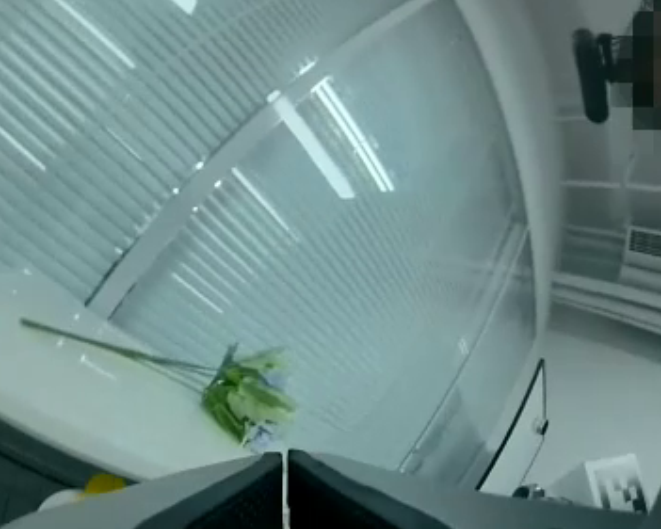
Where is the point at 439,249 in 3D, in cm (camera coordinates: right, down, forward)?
(31.9, -4.8, 84.0)

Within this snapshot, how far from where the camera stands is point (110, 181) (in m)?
0.32

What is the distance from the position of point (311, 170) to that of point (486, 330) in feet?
3.43

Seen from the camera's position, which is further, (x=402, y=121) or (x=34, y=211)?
(x=402, y=121)

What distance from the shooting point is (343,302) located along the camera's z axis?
0.61m

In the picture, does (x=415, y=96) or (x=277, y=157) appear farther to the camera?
(x=415, y=96)

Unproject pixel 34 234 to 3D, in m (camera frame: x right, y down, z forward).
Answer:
(-0.380, -0.059, 0.256)

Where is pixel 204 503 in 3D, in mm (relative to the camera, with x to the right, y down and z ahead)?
(-30, 60, 52)

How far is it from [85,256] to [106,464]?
31.2cm

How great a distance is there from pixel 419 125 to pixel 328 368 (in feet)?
2.15

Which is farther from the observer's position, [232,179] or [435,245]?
[435,245]

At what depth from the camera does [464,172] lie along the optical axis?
0.91m

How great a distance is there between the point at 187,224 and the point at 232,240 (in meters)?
0.08

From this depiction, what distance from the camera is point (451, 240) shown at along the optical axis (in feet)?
2.88

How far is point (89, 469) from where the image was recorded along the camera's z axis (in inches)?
9.88

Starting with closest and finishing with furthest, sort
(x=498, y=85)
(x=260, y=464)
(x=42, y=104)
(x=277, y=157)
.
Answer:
(x=260, y=464) → (x=42, y=104) → (x=277, y=157) → (x=498, y=85)

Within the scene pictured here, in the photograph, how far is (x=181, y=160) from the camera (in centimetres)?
38.3

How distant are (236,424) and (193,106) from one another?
1.485ft

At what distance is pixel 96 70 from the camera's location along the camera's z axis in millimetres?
292

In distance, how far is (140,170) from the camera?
34.7 cm

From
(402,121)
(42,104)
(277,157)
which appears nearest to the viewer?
(42,104)

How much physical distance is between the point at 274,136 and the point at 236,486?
51.3 centimetres

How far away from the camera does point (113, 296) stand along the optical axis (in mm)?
325
